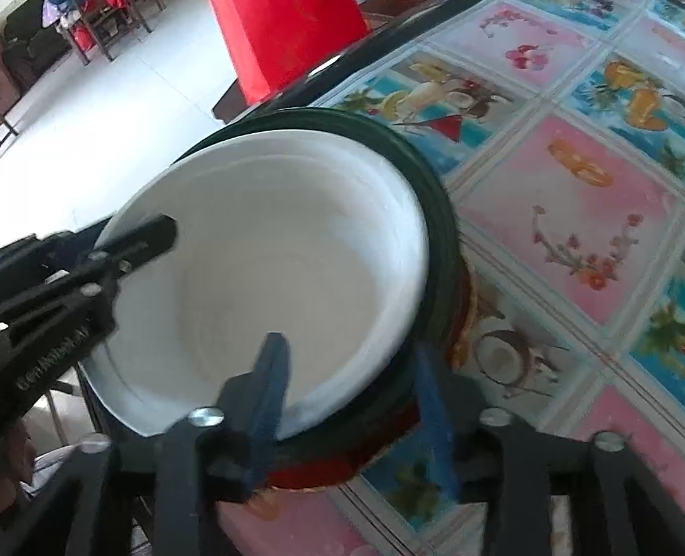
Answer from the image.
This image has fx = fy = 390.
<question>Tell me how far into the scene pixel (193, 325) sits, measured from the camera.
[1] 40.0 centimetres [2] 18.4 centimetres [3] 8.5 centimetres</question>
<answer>[2] 18.4 centimetres</answer>
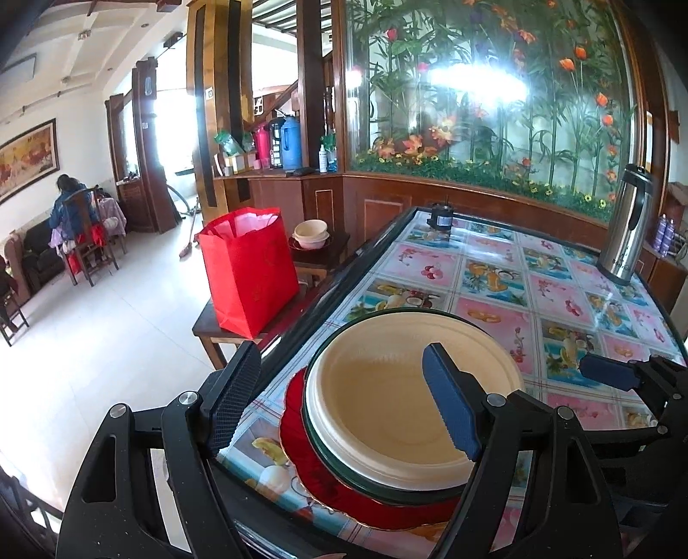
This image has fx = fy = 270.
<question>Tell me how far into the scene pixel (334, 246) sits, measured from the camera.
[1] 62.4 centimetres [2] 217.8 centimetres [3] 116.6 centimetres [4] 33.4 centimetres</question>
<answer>[3] 116.6 centimetres</answer>
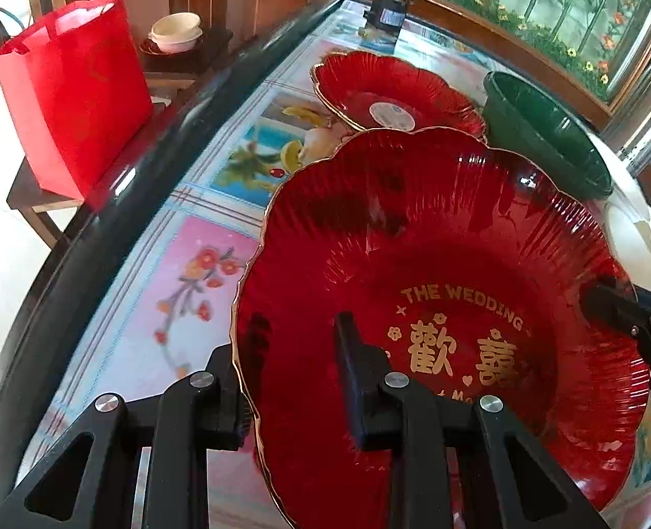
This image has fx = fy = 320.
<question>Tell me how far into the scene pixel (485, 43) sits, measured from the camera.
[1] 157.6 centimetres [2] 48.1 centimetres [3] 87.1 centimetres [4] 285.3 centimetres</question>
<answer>[3] 87.1 centimetres</answer>
